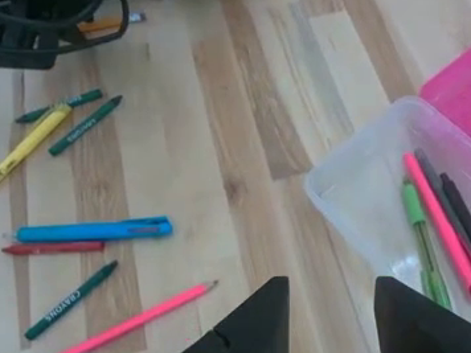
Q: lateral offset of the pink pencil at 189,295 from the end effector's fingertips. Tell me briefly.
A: 9.2 centimetres left, approximately.
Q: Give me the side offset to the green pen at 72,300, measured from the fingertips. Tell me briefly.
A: My estimate is 18.9 centimetres left.
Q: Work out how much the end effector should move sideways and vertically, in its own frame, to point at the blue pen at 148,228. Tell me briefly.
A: Move 13.2 centimetres left and 7.8 centimetres down.
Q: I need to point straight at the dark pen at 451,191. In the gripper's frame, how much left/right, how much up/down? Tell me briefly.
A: It's 12.5 centimetres right and 4.9 centimetres down.
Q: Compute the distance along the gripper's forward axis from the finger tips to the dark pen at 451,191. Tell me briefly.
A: Around 25.3 centimetres to go.
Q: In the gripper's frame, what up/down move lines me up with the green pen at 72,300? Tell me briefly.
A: It's 12.7 centimetres down.
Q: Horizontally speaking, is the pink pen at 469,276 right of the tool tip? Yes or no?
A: Yes.
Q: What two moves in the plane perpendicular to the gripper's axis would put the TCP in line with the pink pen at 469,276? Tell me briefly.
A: Move 12.6 centimetres right and 10.1 centimetres down.
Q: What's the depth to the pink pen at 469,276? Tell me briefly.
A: 33.0 centimetres.
